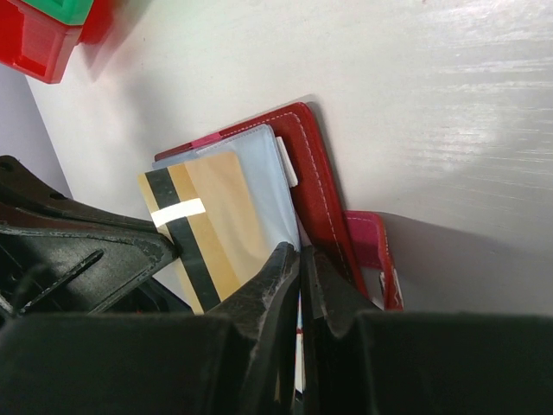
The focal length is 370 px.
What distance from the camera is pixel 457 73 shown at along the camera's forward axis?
3.45 inches

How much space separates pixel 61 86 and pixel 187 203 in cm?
32.9

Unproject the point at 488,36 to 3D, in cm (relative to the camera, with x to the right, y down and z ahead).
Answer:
(4.8, -3.8, 7.9)

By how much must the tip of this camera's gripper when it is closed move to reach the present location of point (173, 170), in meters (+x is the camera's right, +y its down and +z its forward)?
(-0.057, -0.035, 0.027)

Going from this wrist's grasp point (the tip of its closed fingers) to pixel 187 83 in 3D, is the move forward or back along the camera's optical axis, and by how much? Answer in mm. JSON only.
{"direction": "forward", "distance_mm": 46}

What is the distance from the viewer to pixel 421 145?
0.336 ft

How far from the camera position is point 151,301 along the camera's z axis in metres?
0.404

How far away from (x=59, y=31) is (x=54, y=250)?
122 millimetres

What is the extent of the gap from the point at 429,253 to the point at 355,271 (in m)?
0.029

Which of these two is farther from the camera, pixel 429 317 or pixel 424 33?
pixel 424 33

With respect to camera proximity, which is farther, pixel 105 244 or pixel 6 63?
pixel 6 63

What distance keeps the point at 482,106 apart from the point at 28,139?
2.309 feet

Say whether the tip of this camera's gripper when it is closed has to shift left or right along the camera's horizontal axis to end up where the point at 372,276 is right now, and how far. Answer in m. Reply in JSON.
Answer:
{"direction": "right", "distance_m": 0.024}

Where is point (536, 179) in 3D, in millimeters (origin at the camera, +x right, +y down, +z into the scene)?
(60, -7, 81)

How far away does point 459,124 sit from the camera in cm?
9.2

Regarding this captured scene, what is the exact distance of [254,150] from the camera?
14.8cm

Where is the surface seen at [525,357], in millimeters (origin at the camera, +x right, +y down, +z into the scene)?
(21, 13, 30)

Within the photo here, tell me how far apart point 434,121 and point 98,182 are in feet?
1.381

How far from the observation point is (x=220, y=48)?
0.163 m

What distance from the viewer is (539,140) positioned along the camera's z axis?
0.078 metres

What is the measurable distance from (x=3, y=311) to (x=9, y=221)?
47 millimetres

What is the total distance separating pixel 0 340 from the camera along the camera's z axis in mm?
34

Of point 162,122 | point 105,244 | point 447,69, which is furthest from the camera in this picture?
point 162,122

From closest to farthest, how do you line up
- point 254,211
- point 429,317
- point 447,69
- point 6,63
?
point 429,317, point 447,69, point 254,211, point 6,63

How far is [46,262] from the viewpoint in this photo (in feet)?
0.637

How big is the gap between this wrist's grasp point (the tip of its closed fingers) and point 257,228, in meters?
0.022

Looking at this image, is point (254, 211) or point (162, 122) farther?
point (162, 122)
